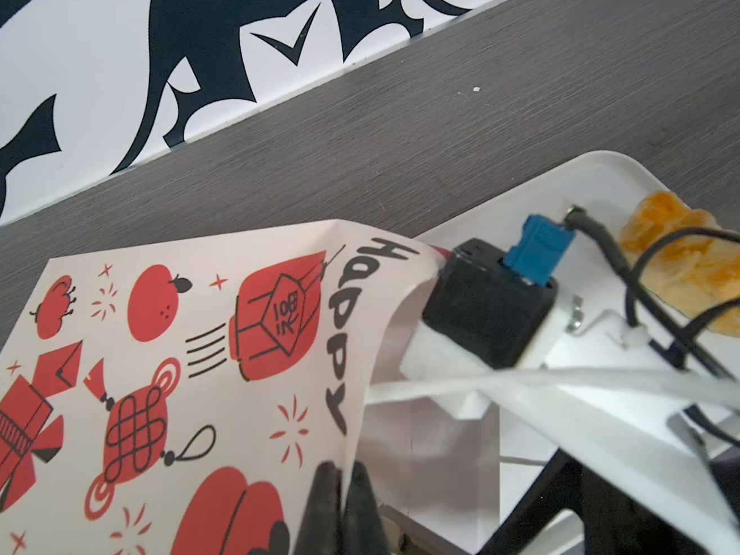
Operator: Please tell me the depth of the point at (107,198) as seen from the camera. Measure in centimeters.
Robot: 38.0
Operator: How much distance separates the camera from the point at (55,322) (centimeters)?
Robot: 26.5
Operator: Guess how far the point at (207,313) is from the lens. Measure in centimeters.
Robot: 20.5
Operator: Is the point at (124,194) located more distant from the camera compared to the point at (632,518)?
Robot: Yes
